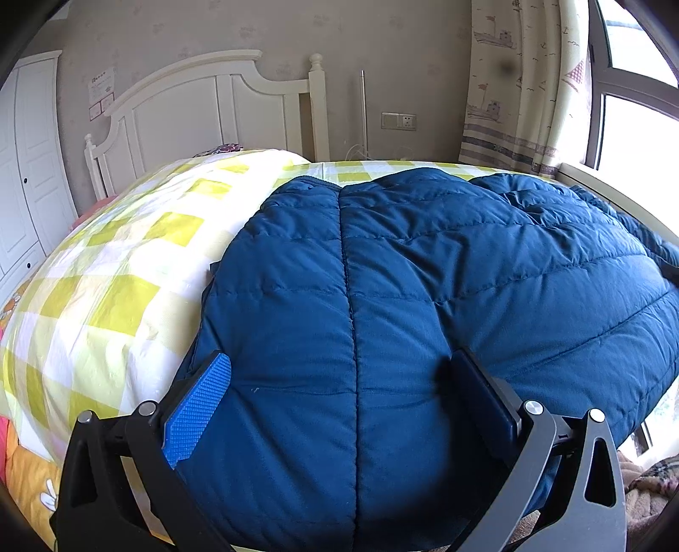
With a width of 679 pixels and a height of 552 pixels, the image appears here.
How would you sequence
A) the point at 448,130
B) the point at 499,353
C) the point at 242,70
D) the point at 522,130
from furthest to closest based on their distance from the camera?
1. the point at 448,130
2. the point at 242,70
3. the point at 522,130
4. the point at 499,353

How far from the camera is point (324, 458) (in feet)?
0.256

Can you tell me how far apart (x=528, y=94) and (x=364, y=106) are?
29.24 inches

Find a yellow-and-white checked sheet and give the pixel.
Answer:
(119,276)

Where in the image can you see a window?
(637,106)

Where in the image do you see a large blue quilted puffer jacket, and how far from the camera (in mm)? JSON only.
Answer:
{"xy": [425, 297], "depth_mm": 129}

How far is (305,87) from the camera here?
3.070ft

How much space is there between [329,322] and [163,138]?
1.498m

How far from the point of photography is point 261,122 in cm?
102.3

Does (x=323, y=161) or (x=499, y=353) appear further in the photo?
(x=323, y=161)

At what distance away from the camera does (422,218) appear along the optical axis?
0.541 feet

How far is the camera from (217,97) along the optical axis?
0.919 meters

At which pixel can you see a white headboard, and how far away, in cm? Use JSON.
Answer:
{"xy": [204, 111], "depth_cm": 94.8}

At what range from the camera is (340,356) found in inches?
4.12

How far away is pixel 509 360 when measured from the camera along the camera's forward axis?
0.327ft

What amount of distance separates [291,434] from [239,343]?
48 millimetres

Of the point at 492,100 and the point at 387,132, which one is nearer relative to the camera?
the point at 492,100

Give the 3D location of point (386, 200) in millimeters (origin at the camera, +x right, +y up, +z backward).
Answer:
(35, 63, -191)

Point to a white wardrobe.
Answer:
(26,170)

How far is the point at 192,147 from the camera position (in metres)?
1.046

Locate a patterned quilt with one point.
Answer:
[26, 467]

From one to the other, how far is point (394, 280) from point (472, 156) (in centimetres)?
107.2

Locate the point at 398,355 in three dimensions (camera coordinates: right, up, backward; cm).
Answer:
(2.4, -3.1, -10.6)
